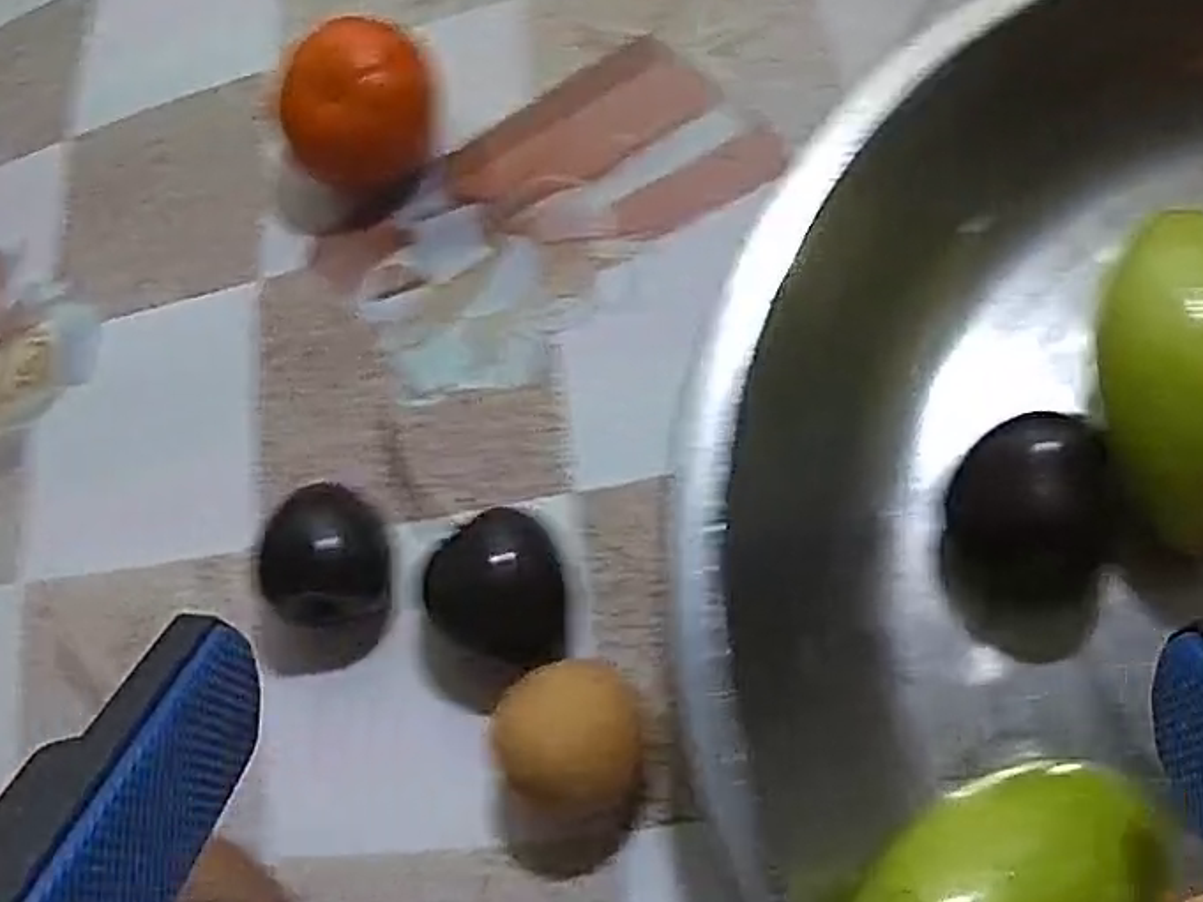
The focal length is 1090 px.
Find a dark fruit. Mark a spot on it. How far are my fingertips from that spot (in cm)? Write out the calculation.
Where the fingertips would meet: at (706, 617), depth ≈ 12.9 cm
Dark fruit: at (491, 590), depth ≈ 17.1 cm
Forward = object depth - fingertip depth = 17.1 - 12.9 = 4.2 cm
Right of the fingertips ≈ -3.5 cm
Down from the fingertips ≈ 0.8 cm
Distance = sqrt(forward^2 + right^2 + down^2) = sqrt(4.2^2 + (-3.5)^2 + 0.8^2) = 5.5 cm
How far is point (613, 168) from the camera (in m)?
0.224
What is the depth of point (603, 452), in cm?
19.7
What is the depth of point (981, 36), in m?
0.184
